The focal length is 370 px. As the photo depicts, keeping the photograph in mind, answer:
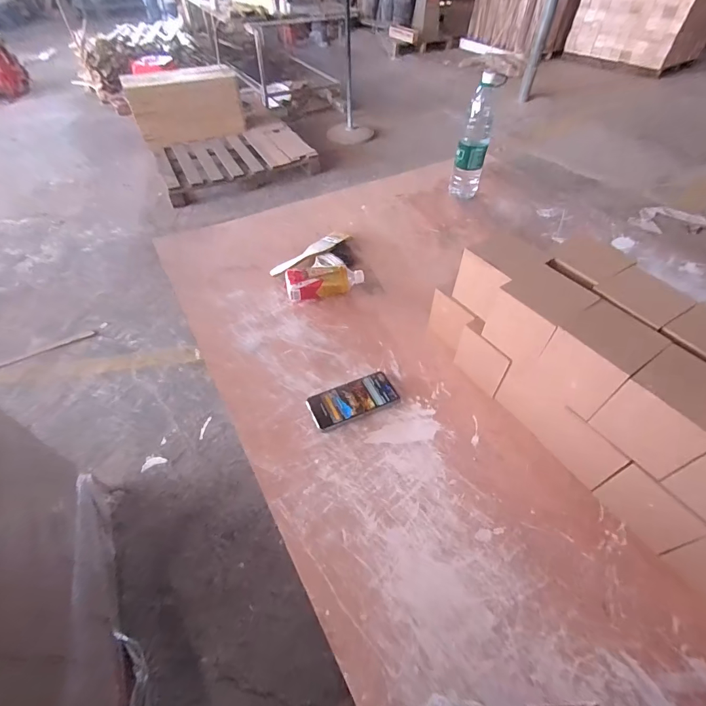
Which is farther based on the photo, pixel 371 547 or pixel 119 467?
pixel 119 467

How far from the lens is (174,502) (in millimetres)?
1277

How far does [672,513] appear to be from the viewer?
50.3 centimetres

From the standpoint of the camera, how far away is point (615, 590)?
522mm

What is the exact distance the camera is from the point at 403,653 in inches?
18.29

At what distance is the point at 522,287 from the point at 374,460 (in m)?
0.37

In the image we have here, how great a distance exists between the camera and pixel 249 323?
2.729ft

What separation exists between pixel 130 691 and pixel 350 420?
936mm

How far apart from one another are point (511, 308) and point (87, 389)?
5.679 ft

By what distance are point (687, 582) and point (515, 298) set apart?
44.5cm

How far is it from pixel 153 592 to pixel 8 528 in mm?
465

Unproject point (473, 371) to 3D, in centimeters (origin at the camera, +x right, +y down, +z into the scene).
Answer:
(23.6, 3.5, 73.3)

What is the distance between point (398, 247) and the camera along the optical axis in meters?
1.04

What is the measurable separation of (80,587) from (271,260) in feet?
3.20

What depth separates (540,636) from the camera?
1.574ft

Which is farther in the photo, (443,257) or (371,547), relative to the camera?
(443,257)

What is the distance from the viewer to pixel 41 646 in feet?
2.47

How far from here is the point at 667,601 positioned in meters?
0.50

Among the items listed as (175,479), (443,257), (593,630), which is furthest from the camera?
(175,479)

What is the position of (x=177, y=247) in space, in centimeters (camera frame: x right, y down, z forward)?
(-45.0, -27.1, 95.6)

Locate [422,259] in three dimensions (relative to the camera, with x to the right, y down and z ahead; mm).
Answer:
(186, -251, 1006)

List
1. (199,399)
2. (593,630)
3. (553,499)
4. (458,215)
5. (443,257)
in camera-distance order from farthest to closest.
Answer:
(199,399) → (458,215) → (443,257) → (553,499) → (593,630)

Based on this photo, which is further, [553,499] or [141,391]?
[141,391]
